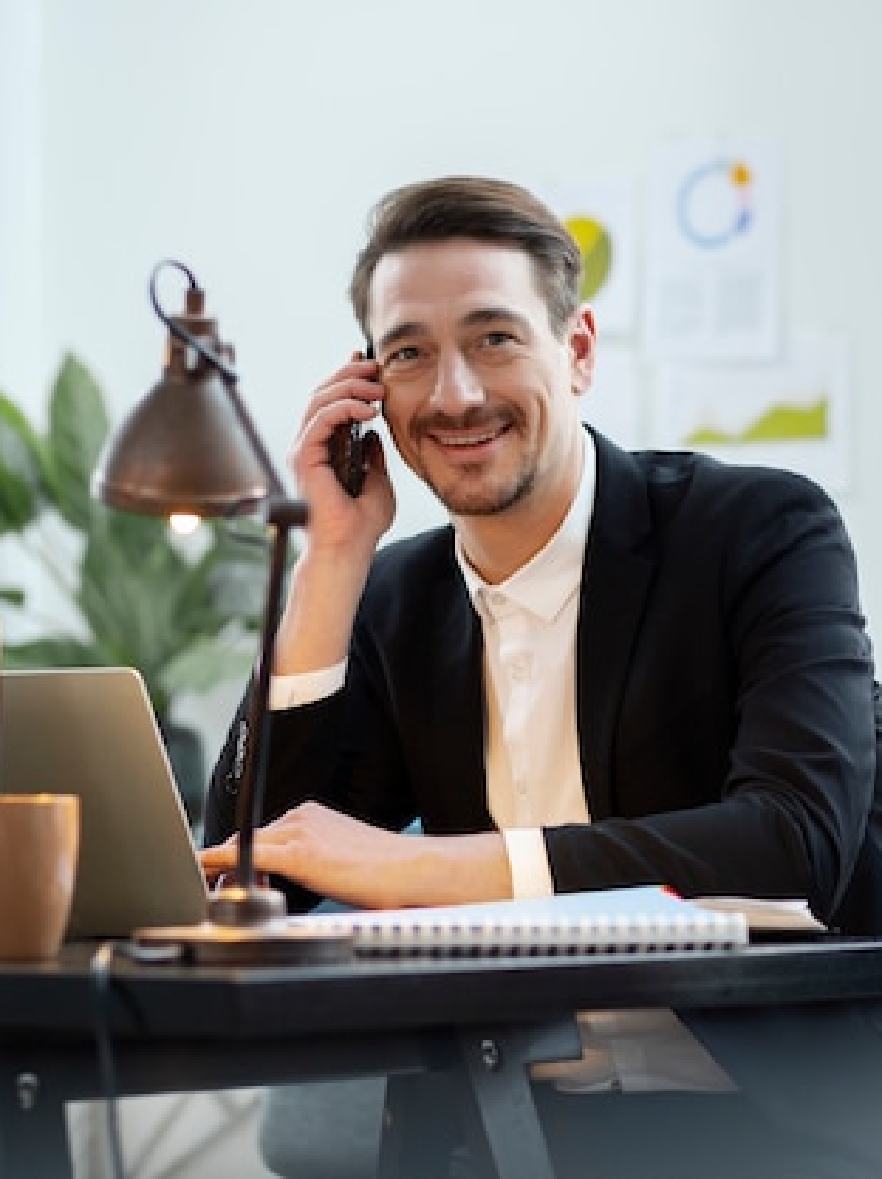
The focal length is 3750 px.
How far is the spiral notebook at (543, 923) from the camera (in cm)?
254.2
